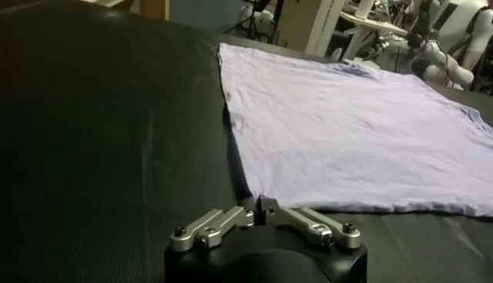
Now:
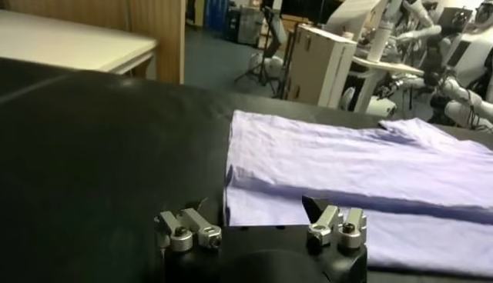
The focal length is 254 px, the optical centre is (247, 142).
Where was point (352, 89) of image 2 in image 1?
[340, 49]
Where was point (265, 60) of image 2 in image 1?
[255, 13]
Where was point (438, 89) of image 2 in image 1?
[420, 52]
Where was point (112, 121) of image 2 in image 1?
[100, 46]
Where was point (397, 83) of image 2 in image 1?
[383, 45]
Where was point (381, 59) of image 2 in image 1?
[368, 16]
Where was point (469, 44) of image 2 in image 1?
[456, 7]
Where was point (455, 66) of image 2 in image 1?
[439, 30]
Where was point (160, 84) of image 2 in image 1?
[144, 18]
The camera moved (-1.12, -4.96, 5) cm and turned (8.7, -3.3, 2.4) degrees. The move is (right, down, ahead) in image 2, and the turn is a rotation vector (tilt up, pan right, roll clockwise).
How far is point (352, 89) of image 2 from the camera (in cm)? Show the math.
Match in image 1: (340, 49)
Lens distortion: small
With the camera's turn undone = (340, 49) rotated by (-8.7, 3.3, -2.4) degrees = (349, 85)
Parallax in y = 85 - 89 = -4 px, too small to triangulate
Depth by eye ~ 293.7 cm
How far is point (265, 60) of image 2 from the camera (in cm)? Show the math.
Match in image 1: (255, 13)
Lens distortion: small
With the camera's turn undone = (255, 13) rotated by (-8.7, 3.3, -2.4) degrees = (264, 58)
Parallax in y = 58 - 60 = -2 px, too small to triangulate
Depth by eye ~ 360.0 cm
